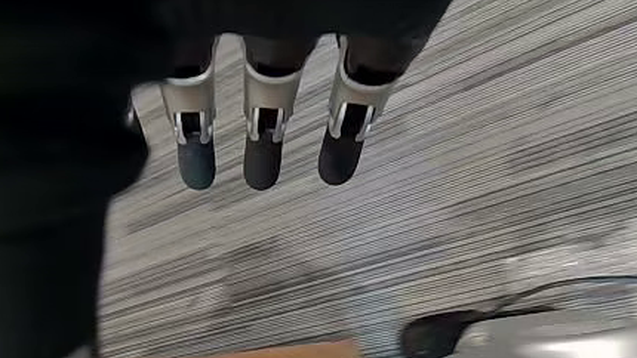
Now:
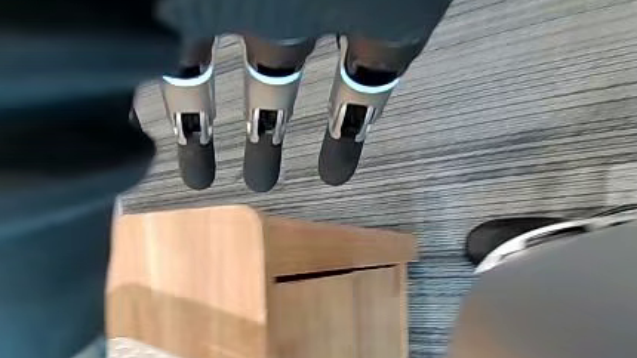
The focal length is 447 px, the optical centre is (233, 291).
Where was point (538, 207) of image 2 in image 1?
[454, 303]
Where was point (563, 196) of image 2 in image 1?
[472, 290]
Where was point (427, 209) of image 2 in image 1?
[360, 315]
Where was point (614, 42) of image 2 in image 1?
[478, 159]
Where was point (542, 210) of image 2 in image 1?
[458, 305]
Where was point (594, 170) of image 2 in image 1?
[492, 265]
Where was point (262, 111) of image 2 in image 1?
on the gripper
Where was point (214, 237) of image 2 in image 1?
out of view
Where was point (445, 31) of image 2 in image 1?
hidden
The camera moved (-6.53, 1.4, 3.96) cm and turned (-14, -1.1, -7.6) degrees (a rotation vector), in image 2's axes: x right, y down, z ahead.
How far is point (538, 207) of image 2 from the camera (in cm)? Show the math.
In image 1: (454, 303)
Lens distortion: small
With the camera's turn undone = (454, 303) rotated by (14, 1.1, 7.6) degrees = (472, 223)
Parallax in x = 472 - 538 = -66 px
Pixels from centre = 472 - 233 = 239 px
Depth = (focal length * move right - pixels from centre * move ahead) / parallax = (447 * (-6.53) - 239 * 3.96) / (-66) = (-2918.91 - 946.44) / (-66) = -3865.35 / (-66) = 58.6 cm
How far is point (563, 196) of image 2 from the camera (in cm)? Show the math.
In image 1: (472, 290)
Lens distortion: small
With the camera's turn undone = (472, 290) rotated by (14, 1.1, 7.6) degrees = (494, 212)
Parallax in x = 494 - 563 = -69 px
Pixels from centre = 494 - 233 = 261 px
Depth = (focal length * move right - pixels from centre * move ahead) / parallax = (447 * (-6.53) - 261 * 3.96) / (-69) = (-2918.91 - 1033.56) / (-69) = -3952.47 / (-69) = 57.3 cm
